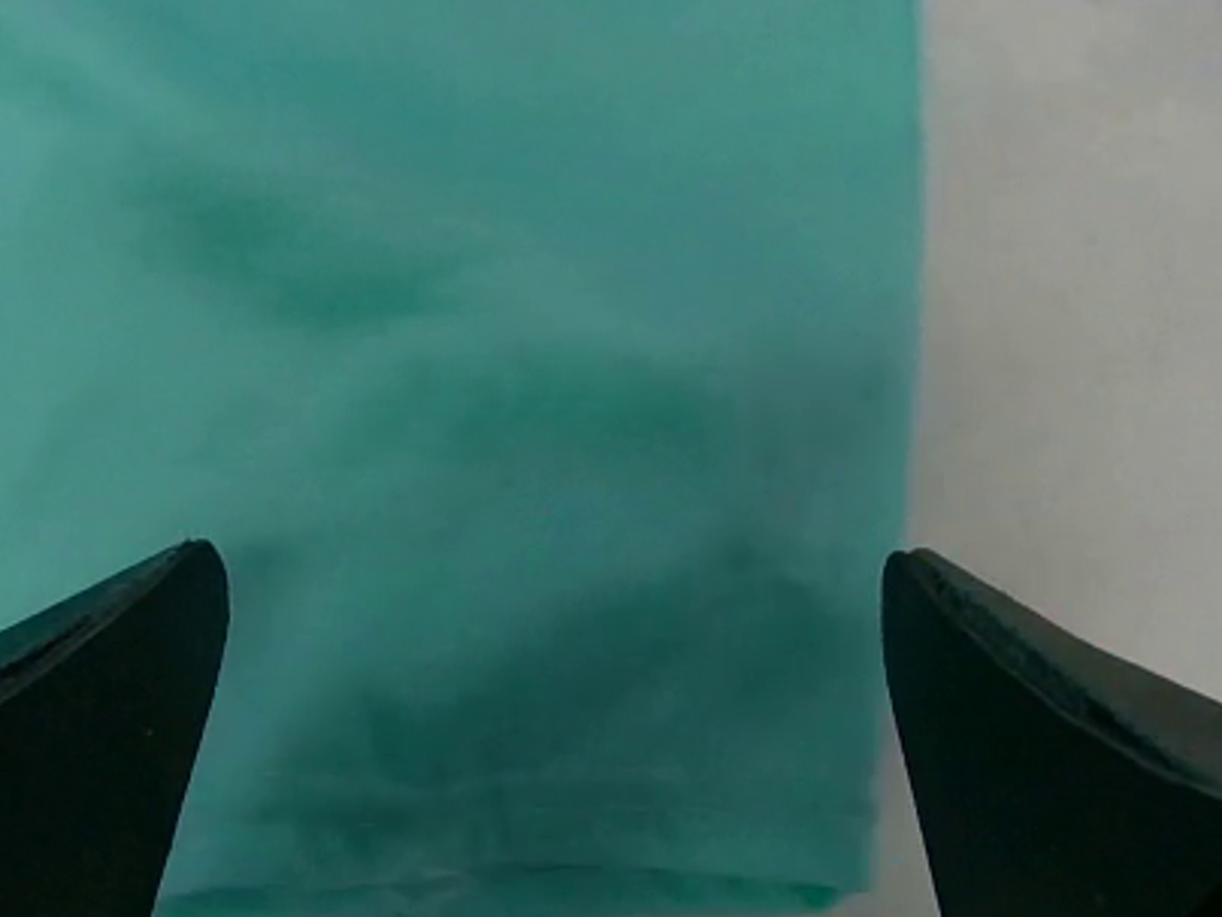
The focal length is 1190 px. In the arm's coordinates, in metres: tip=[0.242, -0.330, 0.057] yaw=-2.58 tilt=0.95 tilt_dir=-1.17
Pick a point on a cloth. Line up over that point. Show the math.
Cloth: pixel (331, 134)
Going straight down, the gripper lands at: (516, 555)
Gap right in the image ≈ -0.030 m
Gap up in the image ≈ 0.064 m
Image right, in the arm's axes = (cos(yaw), sin(yaw)) = (cos(-2.58), sin(-2.58)) = (-0.846, -0.533)
Image up, in the arm's axes = (-sin(yaw), cos(yaw)) = (0.533, -0.846)
Move = gap right * image right + gap up * image up = -0.030 * (-0.846, -0.533) + 0.064 * (0.533, -0.846) = (0.059, -0.038) m
Target = tip + move = (0.242, -0.330) + (0.059, -0.038) = (0.301, -0.368) m
Distance to move = sqrt(0.059^2 + (-0.038)^2) = 0.070 m
Lined up already (within 0.02 m)? 0.070 >= 0.02, so no
